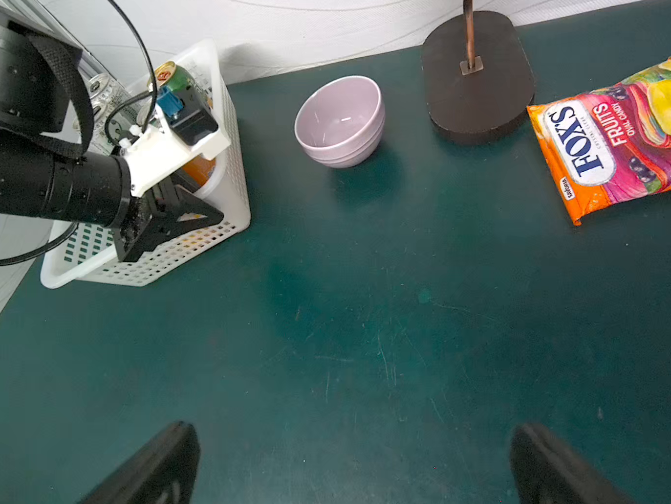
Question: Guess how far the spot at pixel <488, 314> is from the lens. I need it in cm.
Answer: about 29.9 centimetres

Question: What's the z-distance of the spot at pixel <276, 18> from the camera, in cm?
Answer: about 57.0 centimetres

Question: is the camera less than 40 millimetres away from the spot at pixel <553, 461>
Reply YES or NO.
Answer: NO

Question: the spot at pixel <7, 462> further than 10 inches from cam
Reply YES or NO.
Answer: YES

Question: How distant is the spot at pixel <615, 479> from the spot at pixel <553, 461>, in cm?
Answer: about 22.6 centimetres

